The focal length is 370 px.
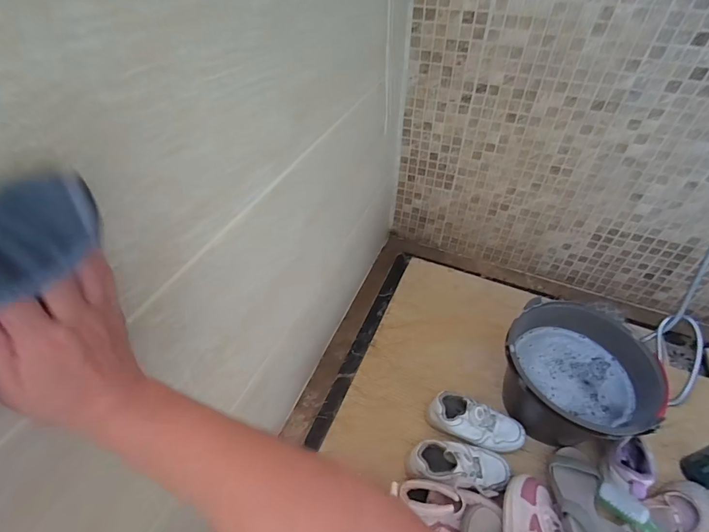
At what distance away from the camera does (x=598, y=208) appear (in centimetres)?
95.4

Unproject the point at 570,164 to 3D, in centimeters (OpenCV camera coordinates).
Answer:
(52.9, -24.8, 90.5)

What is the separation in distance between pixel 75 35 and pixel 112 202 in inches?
4.53

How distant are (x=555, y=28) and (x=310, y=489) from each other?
91.0 cm

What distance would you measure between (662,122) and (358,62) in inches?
25.84

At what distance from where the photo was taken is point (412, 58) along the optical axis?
88.7 cm

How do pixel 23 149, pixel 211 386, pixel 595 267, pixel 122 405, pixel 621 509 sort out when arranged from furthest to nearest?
pixel 595 267
pixel 621 509
pixel 211 386
pixel 122 405
pixel 23 149

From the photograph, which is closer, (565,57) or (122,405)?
(122,405)

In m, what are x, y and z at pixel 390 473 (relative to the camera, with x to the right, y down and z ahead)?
(0.072, 0.422, 0.753)

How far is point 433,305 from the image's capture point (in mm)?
1047

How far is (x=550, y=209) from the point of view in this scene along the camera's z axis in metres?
1.009

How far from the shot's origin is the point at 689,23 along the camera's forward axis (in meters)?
0.666

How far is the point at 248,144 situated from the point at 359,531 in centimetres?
39.6

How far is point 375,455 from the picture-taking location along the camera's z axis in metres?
0.773

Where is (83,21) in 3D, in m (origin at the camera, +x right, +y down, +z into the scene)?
(-0.179, -0.162, 0.244)

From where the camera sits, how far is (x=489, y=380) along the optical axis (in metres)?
0.898

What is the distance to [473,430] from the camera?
2.584 feet

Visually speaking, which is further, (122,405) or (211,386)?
(211,386)

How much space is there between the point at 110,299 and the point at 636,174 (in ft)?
3.463

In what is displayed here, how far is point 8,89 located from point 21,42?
1.13 inches

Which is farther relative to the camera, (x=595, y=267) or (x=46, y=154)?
(x=595, y=267)

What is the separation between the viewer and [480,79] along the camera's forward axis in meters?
0.861

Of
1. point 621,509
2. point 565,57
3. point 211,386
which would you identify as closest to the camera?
point 211,386
